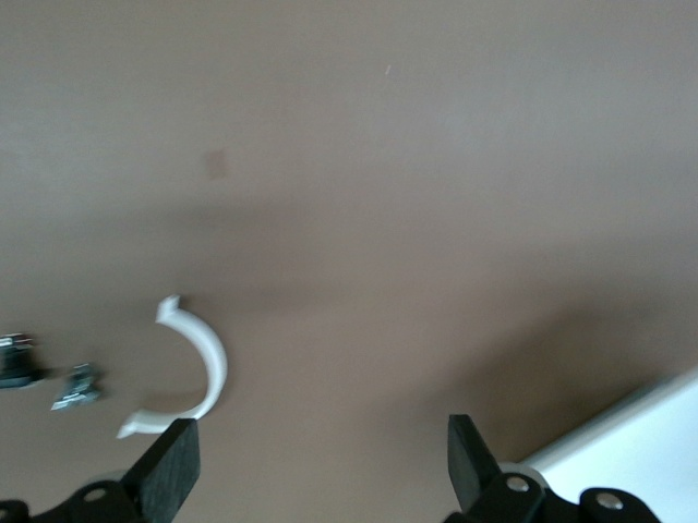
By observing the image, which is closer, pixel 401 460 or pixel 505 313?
pixel 505 313

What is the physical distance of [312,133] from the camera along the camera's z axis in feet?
1.538

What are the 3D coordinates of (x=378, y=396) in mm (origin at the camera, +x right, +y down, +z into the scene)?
(35, 170, 554)

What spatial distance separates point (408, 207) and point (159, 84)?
303 millimetres

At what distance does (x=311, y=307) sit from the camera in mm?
519

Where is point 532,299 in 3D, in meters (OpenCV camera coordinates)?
(0.227, 0.041, 0.529)

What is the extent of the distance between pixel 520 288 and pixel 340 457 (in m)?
0.328

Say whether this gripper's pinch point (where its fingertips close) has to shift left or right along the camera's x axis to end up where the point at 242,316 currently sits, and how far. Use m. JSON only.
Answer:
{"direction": "left", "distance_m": 0.124}

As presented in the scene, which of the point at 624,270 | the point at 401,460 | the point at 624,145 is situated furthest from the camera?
the point at 401,460

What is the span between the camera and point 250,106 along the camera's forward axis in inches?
18.07

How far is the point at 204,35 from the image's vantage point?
0.440 metres

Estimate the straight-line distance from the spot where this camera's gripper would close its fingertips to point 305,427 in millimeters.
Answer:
427

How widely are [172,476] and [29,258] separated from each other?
488 mm

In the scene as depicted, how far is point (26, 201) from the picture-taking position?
47.3 centimetres

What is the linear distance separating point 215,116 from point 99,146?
0.436ft

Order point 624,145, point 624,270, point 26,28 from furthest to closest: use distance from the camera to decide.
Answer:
point 624,270 → point 624,145 → point 26,28

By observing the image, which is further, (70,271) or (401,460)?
(401,460)

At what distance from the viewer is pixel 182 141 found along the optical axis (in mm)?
465

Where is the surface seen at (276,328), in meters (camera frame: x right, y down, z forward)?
(-0.094, 0.077, 0.524)

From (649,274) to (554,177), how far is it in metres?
0.182

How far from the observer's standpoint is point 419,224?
500 mm

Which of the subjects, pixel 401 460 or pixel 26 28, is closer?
pixel 26 28

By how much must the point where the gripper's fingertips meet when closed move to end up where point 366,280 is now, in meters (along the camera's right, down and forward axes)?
(0.028, -0.045, 0.350)

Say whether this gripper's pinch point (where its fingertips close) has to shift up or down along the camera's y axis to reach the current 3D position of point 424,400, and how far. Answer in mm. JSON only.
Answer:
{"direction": "down", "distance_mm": 116}

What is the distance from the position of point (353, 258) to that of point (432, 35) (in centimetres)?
25.9

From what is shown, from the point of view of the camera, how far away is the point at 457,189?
491 millimetres

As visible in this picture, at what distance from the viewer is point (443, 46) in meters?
0.453
